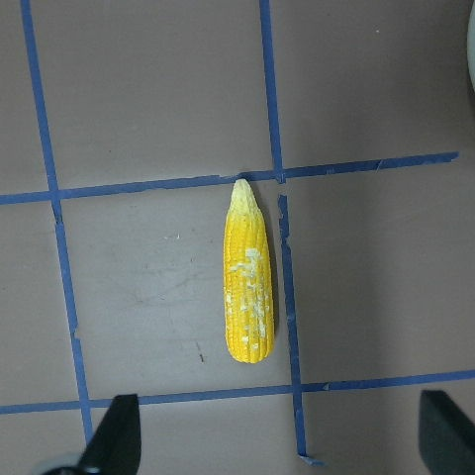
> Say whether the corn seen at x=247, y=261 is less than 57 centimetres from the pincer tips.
yes
